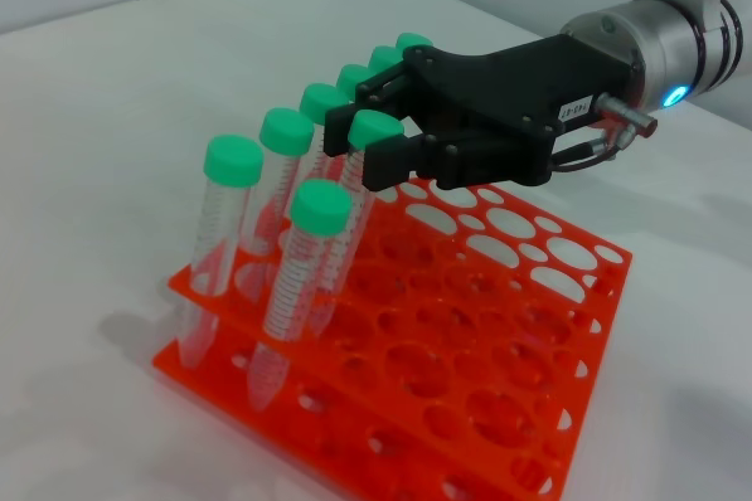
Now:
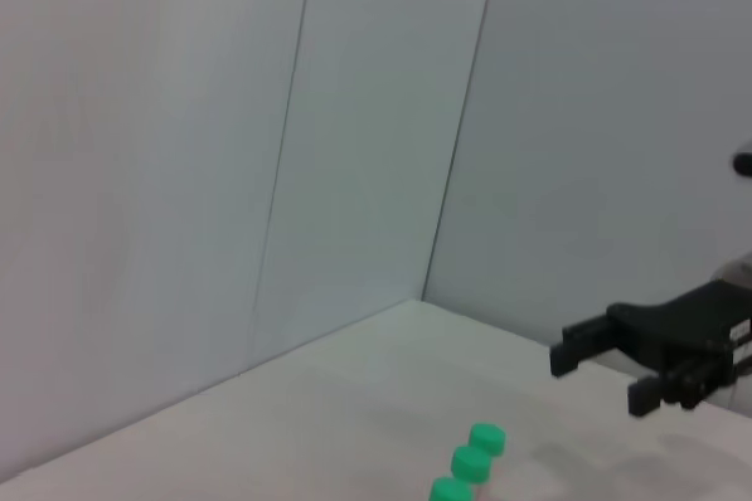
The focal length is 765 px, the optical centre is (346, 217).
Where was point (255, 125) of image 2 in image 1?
out of view
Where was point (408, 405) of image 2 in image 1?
[328, 48]
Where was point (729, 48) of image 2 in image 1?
out of view
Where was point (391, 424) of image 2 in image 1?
[307, 63]
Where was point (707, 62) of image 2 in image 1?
out of view
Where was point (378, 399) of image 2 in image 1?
[296, 39]
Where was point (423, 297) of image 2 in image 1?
out of view
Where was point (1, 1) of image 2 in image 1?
out of view
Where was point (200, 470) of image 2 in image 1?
[95, 81]
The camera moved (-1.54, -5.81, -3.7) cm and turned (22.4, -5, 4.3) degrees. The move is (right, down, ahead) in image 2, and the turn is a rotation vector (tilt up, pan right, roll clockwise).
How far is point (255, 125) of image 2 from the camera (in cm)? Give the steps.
In image 1: out of view, so can't triangulate
Depth by eye: about 63.1 cm
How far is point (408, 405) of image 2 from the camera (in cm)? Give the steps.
In image 1: (328, 48)
Lens distortion: small
Corrected for the turn = (328, 48) rotated by (-22.4, 5, -4.3) degrees = (394, 350)
Disparity in y = 350 - 405 = -55 px
Pixels from centre = 350 - 217 = 133 px
Depth = (focal length * move down - pixels from centre * move ahead) / disparity = (765 * (-5.81) - 133 * (-3.7)) / (-55) = (-4444.65 - (-492.1)) / (-55) = -3952.55 / (-55) = 71.9 cm
